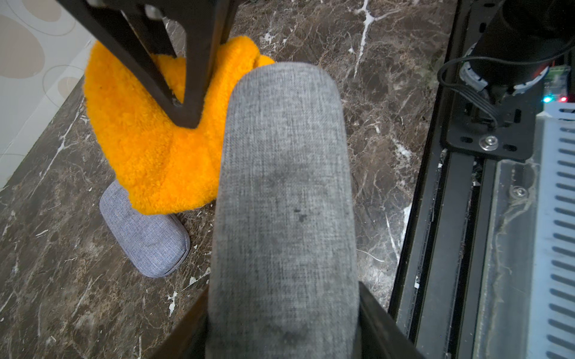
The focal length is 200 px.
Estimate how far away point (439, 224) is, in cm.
19.9
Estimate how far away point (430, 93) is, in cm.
24.4
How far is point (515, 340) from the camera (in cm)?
15.9
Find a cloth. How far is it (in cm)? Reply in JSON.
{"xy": [284, 297], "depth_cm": 7.1}
